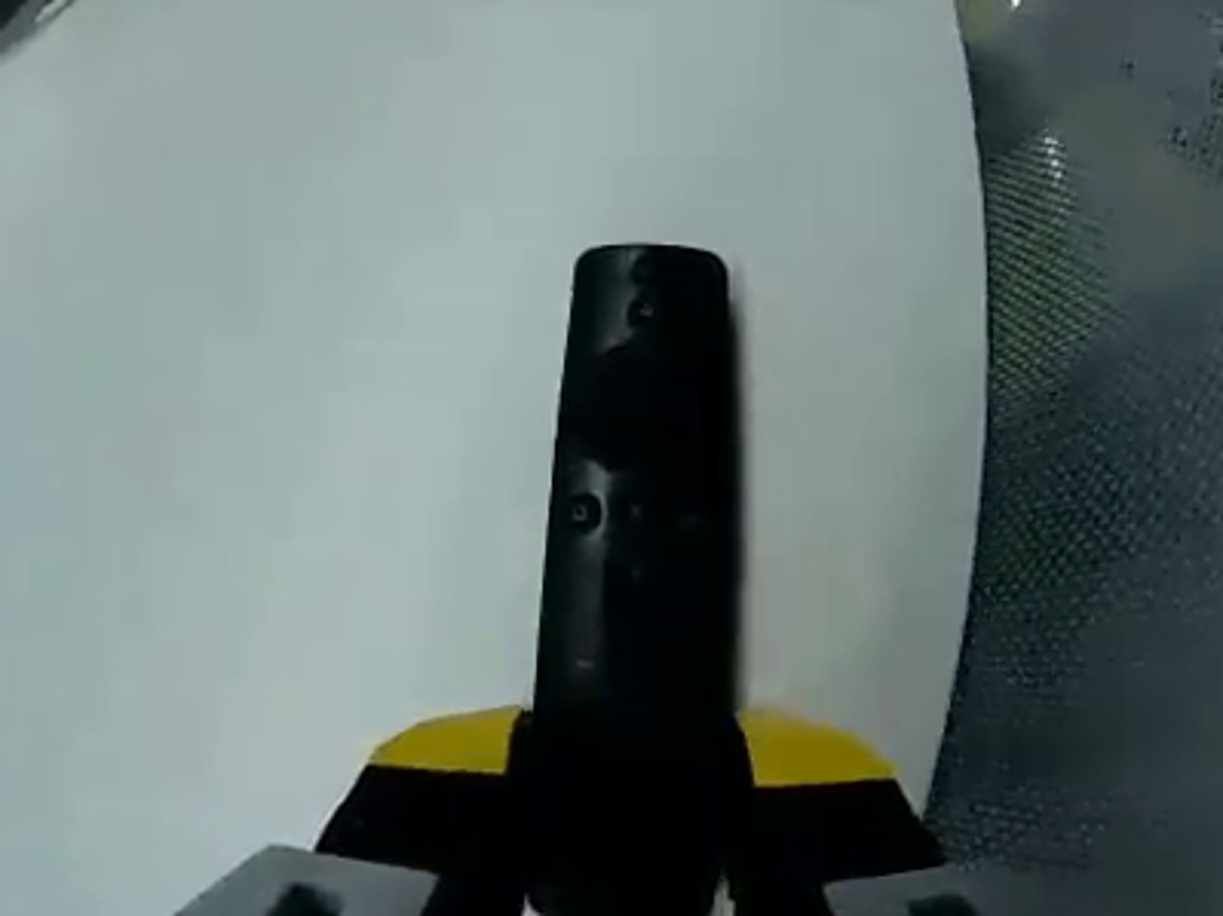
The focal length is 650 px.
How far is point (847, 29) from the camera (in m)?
0.221
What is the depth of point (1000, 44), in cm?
20.3
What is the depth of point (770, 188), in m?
0.184
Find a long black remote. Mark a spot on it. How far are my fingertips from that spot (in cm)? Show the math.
Where the fingertips would meet: pixel (619, 640), depth ≈ 12.4 cm
Long black remote: pixel (632, 752), depth ≈ 10.1 cm
Forward = object depth − fingertip depth = 10.1 − 12.4 = -2.3 cm
Right of the fingertips ≈ 0.3 cm
Down from the fingertips ≈ 1.3 cm
Distance = √(forward² + right² + down²) = √((-2.3)² + 0.3² + 1.3²) = 2.7 cm
